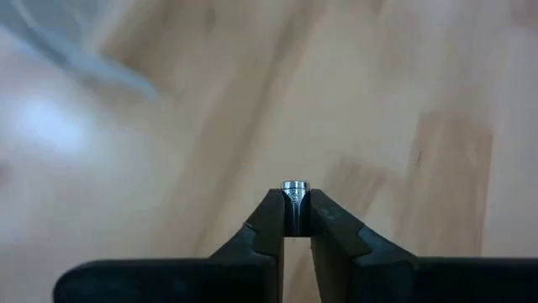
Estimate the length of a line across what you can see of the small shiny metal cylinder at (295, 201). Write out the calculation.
Physical size: about 2.1 cm
Edges: (295, 180), (295, 236)
Apparent size = 236 - 180 = 56 px
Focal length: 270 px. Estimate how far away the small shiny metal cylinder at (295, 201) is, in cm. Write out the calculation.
Distance from the camera = focal length * physical size / apparent size = 270 * 2.1 / 56 = 10.1 cm
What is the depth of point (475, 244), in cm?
13.8
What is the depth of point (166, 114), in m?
0.181
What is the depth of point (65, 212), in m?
0.161
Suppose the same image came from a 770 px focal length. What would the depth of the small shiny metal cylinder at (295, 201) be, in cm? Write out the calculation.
Distance from the camera = focal length * physical size / apparent size = 770 * 2.1 / 56 = 28.9 cm
